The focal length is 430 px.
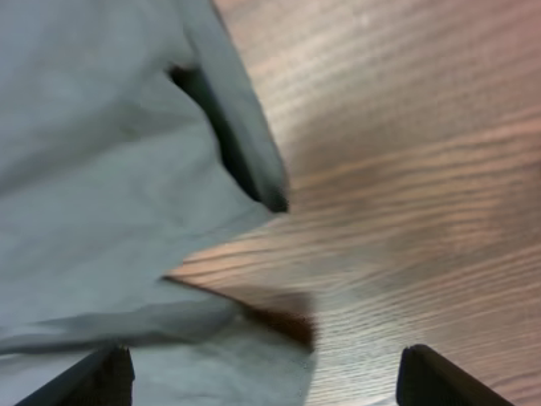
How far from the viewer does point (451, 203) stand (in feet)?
0.865

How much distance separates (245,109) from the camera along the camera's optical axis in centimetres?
26.8

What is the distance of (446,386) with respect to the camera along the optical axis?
72mm

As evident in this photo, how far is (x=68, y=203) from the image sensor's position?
0.974ft

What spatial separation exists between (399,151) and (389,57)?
0.181 feet

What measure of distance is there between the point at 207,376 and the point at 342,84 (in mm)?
222

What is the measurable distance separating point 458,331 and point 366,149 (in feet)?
0.437

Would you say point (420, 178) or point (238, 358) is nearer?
point (420, 178)

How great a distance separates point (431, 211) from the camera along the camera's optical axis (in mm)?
266

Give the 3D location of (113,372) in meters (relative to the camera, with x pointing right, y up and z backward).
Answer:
(-0.031, -0.034, -0.084)

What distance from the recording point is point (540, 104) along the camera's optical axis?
0.246 metres

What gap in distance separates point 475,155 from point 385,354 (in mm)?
141

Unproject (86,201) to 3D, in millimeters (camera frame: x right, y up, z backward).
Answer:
(-127, 1, -295)

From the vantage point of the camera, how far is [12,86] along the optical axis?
0.285 meters

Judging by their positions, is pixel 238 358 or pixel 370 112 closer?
pixel 370 112

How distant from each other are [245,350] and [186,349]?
0.144 ft

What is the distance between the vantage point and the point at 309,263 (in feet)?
0.929

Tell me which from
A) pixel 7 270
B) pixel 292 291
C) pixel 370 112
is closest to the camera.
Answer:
pixel 370 112

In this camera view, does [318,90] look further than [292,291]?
No

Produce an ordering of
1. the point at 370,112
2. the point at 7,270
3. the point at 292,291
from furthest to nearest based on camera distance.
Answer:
1. the point at 7,270
2. the point at 292,291
3. the point at 370,112

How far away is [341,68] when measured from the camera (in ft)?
0.840

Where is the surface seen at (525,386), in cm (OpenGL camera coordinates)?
(16.8, -12.1, -28.1)

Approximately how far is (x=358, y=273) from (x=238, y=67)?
151 millimetres
